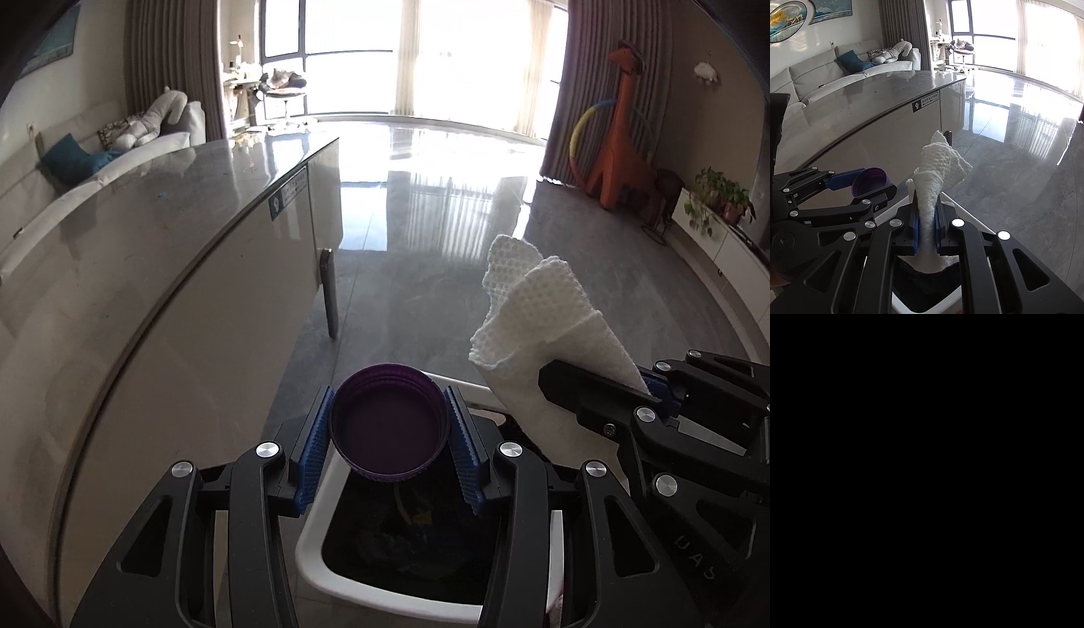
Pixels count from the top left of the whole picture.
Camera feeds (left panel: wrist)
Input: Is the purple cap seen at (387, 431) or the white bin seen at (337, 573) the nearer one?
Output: The purple cap, it seems.
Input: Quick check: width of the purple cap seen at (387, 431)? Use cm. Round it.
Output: It measures about 4 cm.
